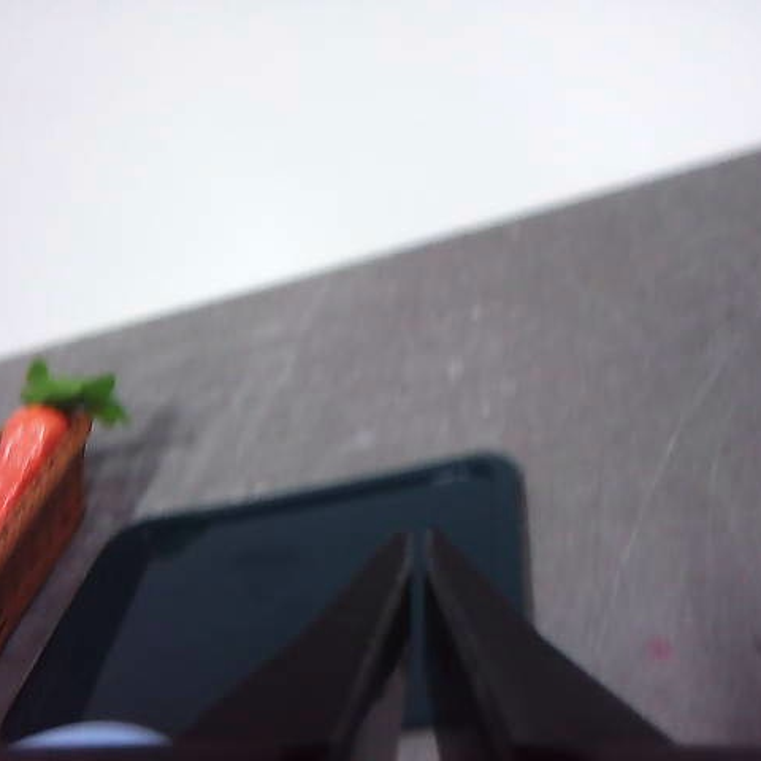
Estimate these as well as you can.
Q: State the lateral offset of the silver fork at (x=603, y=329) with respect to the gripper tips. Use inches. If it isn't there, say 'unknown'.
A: unknown
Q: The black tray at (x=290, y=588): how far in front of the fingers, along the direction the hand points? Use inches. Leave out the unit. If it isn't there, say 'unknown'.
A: 8.3
